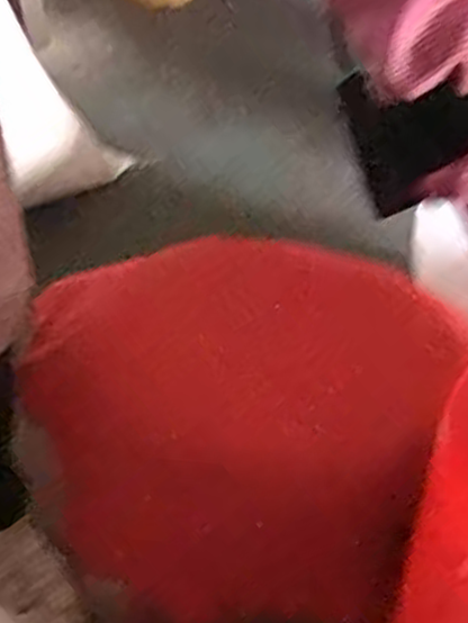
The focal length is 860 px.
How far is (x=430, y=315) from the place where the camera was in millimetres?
696

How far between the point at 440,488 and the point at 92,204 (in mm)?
823

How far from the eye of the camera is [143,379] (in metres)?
0.76

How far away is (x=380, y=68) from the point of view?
365 millimetres

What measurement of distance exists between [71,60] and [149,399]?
3.078 feet

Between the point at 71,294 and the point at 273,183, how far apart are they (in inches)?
37.53

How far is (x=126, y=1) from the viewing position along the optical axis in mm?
1773

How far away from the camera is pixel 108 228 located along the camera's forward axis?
1236 millimetres

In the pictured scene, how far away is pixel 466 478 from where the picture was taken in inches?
20.02

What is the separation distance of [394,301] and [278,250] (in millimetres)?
113

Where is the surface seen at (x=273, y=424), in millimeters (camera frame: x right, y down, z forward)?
(35, 97, 732)

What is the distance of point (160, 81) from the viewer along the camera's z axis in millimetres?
1732

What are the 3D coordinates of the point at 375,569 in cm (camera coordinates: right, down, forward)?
(11.6, 21.1, 68.7)

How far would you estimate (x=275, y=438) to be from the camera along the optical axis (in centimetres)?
72.9

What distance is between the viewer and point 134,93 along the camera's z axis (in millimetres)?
1725

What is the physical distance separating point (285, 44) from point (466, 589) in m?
1.36

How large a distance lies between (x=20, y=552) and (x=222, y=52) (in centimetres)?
118.0

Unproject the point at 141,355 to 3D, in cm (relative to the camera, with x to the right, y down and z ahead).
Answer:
(-7.9, 3.9, 75.9)
